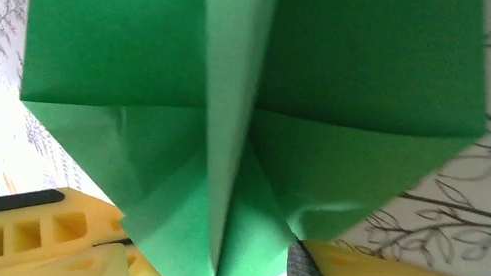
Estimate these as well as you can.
Please state the horizontal and vertical adjustment that aligns the gripper's axis with the green sheet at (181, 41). Give it in cm. Positive means right and up.
Answer: -0.7, 4.8
gripper pushed 3 cm where it points... still short of the green sheet?
Answer: No.
